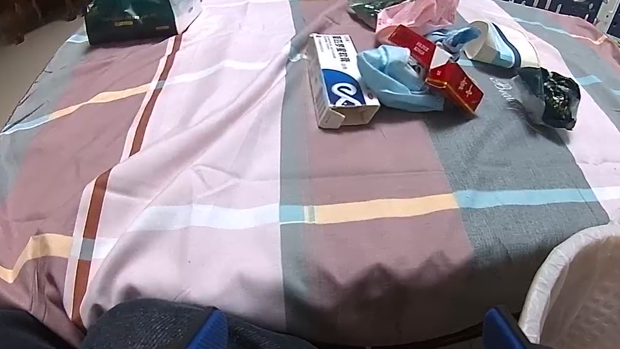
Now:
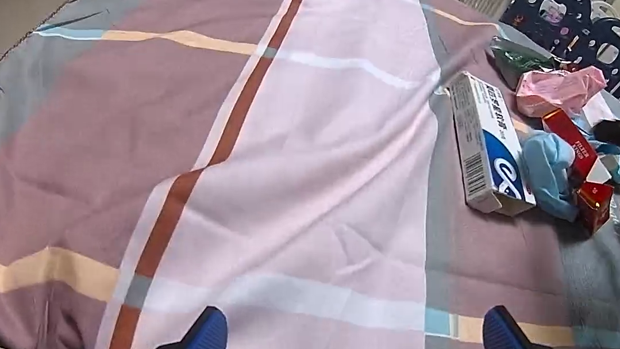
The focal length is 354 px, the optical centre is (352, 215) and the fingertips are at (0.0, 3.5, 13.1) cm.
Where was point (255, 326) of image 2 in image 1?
[151, 243]
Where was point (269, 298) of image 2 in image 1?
[156, 223]
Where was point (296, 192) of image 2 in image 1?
[176, 160]
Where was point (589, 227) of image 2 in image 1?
[462, 108]
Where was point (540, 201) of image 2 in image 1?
[386, 101]
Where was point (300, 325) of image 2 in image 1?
[179, 235]
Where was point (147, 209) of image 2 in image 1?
[83, 198]
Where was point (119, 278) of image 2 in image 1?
[73, 242]
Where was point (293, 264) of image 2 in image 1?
[167, 198]
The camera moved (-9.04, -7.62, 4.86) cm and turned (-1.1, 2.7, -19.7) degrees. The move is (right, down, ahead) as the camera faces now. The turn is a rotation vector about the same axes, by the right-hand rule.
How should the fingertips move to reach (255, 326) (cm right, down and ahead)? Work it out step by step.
In image 1: (151, 243)
Lens distortion: too large to triangulate
Depth by eye ≈ 13.8 cm
Right of the camera ≈ -4.0 cm
Down from the camera ≈ 4.6 cm
Offset = (right, down, depth) - fingertips = (-4.0, 4.6, 13.8) - (0.0, 3.5, 13.1) = (-4.0, 1.1, 0.7) cm
Between the fingers? maybe
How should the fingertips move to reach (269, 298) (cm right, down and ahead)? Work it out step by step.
In image 1: (156, 223)
Lens distortion: too large to triangulate
Depth by eye ≈ 14.4 cm
Right of the camera ≈ -3.5 cm
Down from the camera ≈ 3.5 cm
Offset = (right, down, depth) - fingertips = (-3.5, 3.5, 14.4) - (0.0, 3.5, 13.1) = (-3.5, 0.0, 1.3) cm
Between the fingers? maybe
